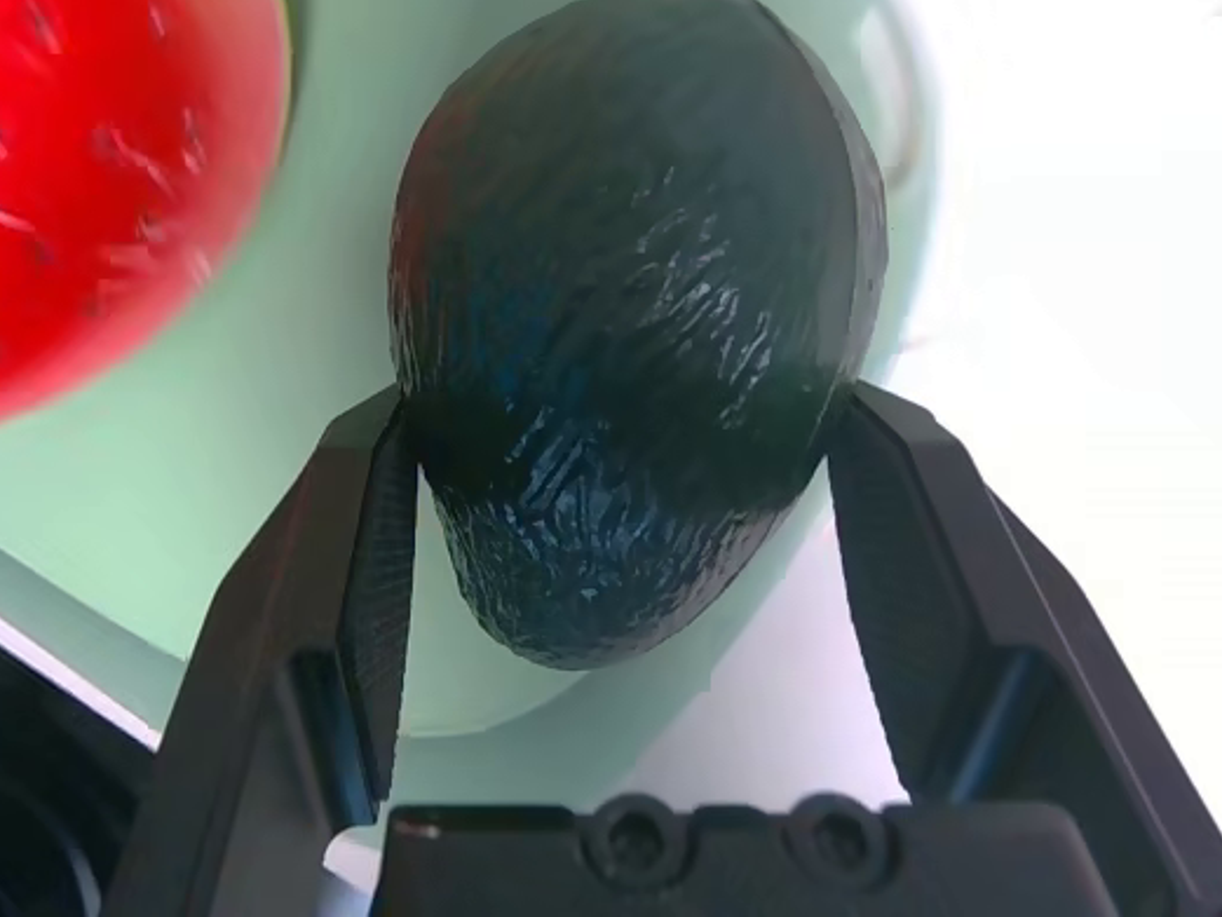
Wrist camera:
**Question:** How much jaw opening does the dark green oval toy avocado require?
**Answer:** 6.2 centimetres

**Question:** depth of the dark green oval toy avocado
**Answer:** 9.6 centimetres

